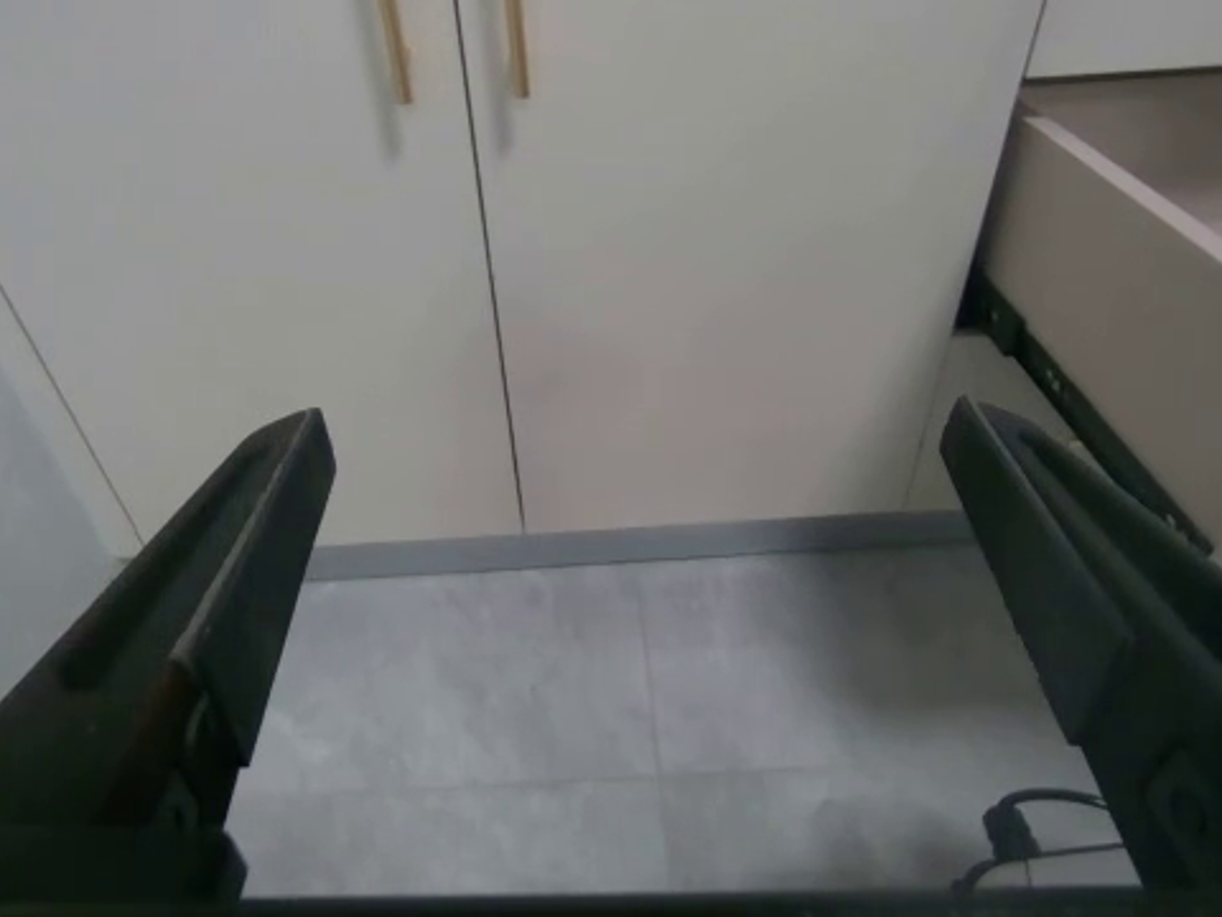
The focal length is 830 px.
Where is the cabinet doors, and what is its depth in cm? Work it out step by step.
Location: (530, 230)
Edge pixels: (495, 264), (966, 264)
Size in the image = 966 − 495 = 471 px
Actual size ≈ 40.4 cm
Distance from the camera = focal length × actual size ÷ size in the image = 830 × 40.4 ÷ 471 = 71.2 cm
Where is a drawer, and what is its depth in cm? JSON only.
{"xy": [1182, 268], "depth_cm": 49.4}
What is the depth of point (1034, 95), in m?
0.683
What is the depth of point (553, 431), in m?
0.803
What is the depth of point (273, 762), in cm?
81.5
